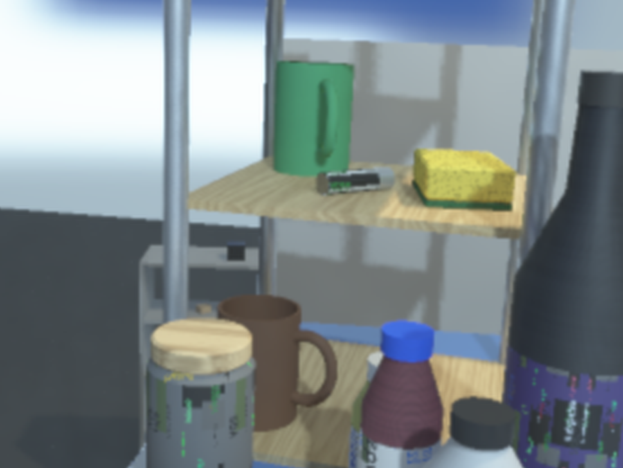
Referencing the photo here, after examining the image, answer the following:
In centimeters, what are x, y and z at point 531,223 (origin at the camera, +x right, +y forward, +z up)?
(14.0, 51.5, 0.7)

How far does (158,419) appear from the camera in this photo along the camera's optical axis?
0.50m

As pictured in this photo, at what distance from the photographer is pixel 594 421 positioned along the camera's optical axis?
0.42 m

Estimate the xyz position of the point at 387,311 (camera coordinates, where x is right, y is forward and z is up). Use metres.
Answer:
(0.110, 1.158, -0.111)

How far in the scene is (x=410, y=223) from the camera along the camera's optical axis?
0.54m

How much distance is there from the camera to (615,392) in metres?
0.42

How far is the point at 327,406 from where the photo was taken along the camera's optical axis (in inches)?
27.14

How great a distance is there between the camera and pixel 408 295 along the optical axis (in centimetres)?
114.8

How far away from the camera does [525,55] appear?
105.0 cm

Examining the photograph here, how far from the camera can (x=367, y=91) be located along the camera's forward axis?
1091 mm

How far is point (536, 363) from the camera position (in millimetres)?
427
